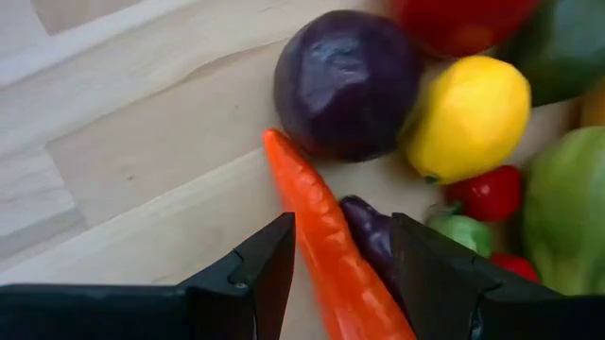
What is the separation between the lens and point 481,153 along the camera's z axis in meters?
0.141

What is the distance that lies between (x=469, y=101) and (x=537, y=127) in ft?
0.313

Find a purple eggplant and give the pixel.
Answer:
[372,235]

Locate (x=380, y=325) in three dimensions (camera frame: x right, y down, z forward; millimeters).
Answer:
(32, 65, 130)

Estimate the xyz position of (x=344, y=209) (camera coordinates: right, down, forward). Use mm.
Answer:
(20, 18, 153)

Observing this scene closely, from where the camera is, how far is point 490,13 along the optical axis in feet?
0.456

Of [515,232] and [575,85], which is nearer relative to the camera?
[575,85]

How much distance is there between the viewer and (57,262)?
0.158 metres

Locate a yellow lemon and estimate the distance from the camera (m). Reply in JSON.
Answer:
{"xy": [470, 115], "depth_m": 0.137}

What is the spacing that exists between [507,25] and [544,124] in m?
0.084

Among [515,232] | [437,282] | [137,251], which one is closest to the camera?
[437,282]

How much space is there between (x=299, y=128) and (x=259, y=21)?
0.240 feet

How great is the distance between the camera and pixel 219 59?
0.165m

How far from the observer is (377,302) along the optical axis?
5.20 inches

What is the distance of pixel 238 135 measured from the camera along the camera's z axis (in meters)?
0.165

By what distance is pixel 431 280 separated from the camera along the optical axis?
6.3 cm

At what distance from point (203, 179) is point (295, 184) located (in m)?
0.053

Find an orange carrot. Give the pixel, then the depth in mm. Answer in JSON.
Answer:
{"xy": [321, 227], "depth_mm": 140}

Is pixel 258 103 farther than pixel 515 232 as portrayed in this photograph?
No

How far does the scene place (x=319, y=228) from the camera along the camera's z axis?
14.0 centimetres
